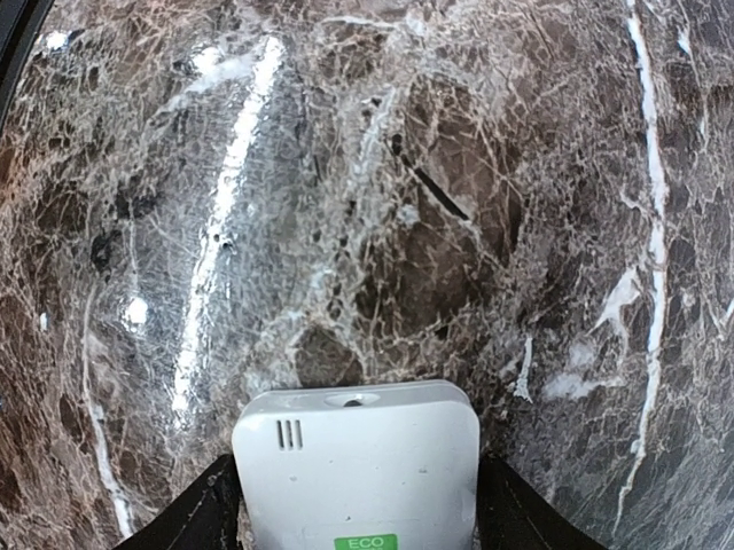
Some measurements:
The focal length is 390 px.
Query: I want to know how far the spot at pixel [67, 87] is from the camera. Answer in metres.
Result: ~0.089 metres.
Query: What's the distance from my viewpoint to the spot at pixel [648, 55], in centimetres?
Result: ~8.8 centimetres.
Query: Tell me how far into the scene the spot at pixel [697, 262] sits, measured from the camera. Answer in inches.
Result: ~3.6 inches.
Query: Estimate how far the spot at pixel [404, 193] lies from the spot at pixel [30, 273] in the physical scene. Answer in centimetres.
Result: ~11.4 centimetres.
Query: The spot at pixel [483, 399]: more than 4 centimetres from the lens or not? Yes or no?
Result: Yes.
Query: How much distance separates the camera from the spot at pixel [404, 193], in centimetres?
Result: ~9.1 centimetres.
